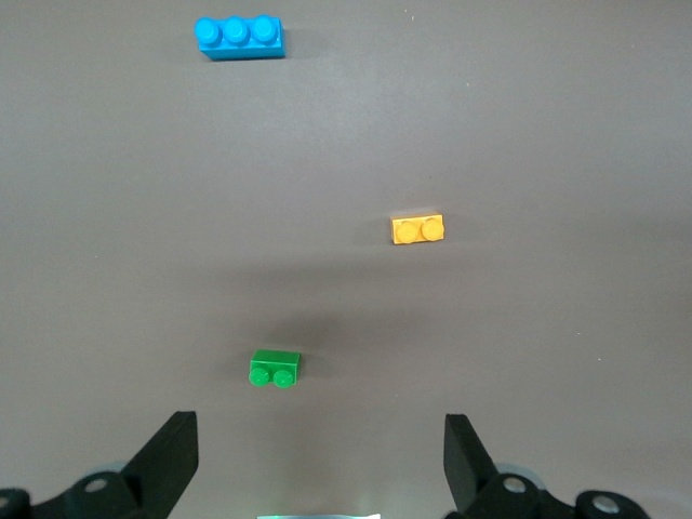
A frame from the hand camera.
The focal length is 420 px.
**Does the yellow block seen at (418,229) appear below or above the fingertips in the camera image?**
above

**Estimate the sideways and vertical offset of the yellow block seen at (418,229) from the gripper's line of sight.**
9.6 centimeters right, then 7.3 centimeters up

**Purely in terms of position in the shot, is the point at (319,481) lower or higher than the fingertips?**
lower

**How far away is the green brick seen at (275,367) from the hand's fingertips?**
42.0 centimeters

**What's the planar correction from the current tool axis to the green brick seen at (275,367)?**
9.1 centimeters left, then 11.2 centimeters down

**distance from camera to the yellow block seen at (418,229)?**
52.4 centimeters

